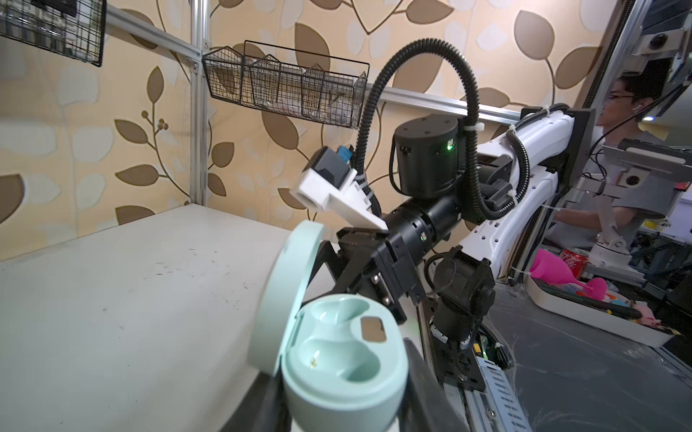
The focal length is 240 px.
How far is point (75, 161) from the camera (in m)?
0.487
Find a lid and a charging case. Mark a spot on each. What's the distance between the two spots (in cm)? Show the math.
Lid: pixel (275, 309), depth: about 6.9 cm
Charging case: pixel (332, 402), depth: about 6.1 cm
Offset in the image plane: about 2.6 cm
Depth offset = 6.9 - 6.1 = 0.8 cm
Straight-line distance = sqrt(offset in the image plane^2 + depth offset^2) = sqrt(2.6^2 + 0.8^2) = 2.7 cm
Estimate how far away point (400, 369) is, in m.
0.068
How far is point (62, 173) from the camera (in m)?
0.471
